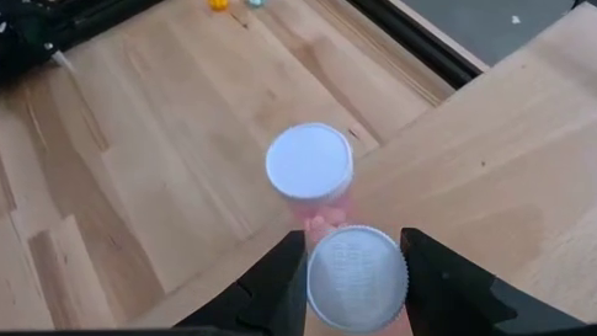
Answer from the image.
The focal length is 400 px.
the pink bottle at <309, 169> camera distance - 4.7 inches
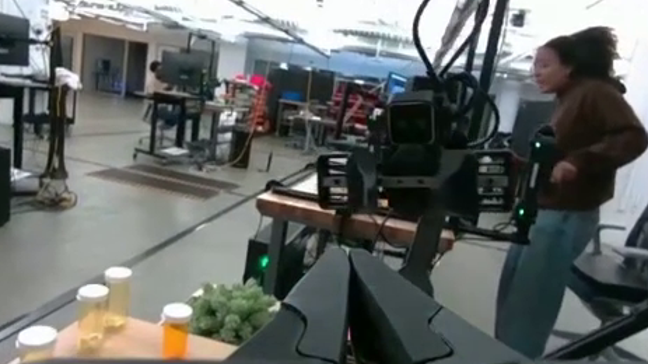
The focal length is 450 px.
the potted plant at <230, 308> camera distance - 23.4 inches
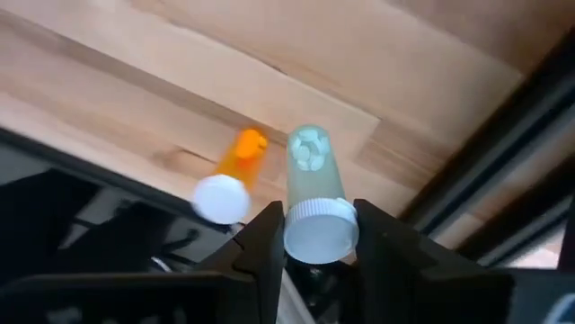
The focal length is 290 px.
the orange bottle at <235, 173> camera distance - 5.9 inches
